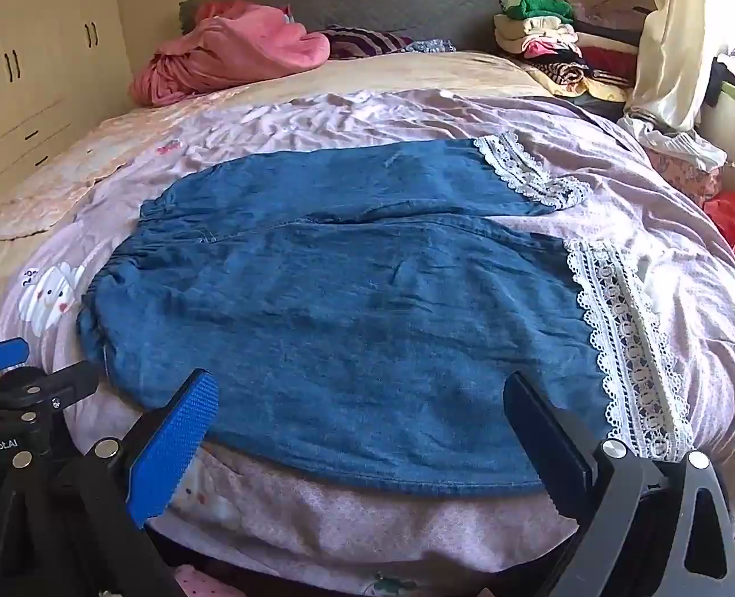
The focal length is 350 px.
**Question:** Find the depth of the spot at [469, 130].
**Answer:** 49.2 cm.

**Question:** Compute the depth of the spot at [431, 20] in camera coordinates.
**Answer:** 156.1 cm.

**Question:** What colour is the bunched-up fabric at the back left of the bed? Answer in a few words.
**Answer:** Coral pink

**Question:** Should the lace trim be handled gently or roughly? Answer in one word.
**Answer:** Gently

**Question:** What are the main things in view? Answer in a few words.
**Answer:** Pants, bed, folded clothes, cabinets, gripper jaws

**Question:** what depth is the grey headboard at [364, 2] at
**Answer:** 155.0 cm.

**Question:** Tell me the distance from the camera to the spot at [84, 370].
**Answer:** 13.9 cm.

